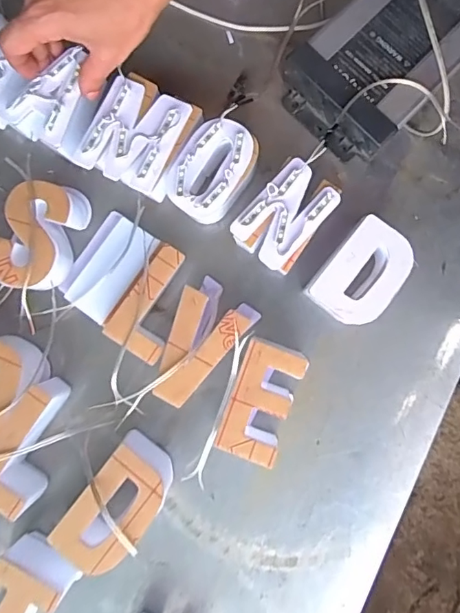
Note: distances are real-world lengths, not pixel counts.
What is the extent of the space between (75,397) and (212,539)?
15.8cm

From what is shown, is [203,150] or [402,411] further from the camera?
[402,411]

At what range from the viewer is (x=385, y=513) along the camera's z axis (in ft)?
1.51

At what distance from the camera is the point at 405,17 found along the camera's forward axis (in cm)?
39.7

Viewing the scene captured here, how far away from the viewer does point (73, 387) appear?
1.528 feet

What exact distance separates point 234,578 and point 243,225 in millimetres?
280

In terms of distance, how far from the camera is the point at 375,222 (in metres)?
0.41

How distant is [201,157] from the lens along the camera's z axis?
1.341ft

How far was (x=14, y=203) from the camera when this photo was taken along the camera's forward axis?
0.42 meters

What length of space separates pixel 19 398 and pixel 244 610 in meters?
0.24

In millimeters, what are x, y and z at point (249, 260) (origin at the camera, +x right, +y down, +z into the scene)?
(18, -46, 474)

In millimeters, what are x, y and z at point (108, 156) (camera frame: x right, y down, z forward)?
(-97, -124, 412)

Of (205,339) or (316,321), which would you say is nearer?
(205,339)

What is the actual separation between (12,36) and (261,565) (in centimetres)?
44.6

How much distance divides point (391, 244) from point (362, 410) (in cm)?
14.5

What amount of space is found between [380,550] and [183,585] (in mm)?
161

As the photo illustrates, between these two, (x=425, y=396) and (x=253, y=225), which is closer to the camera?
(x=253, y=225)

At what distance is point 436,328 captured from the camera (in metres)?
0.45

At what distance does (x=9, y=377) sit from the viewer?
1.383 ft

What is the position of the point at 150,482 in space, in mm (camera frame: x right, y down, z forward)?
(-56, 122, 421)

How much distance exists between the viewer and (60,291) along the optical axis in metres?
0.46
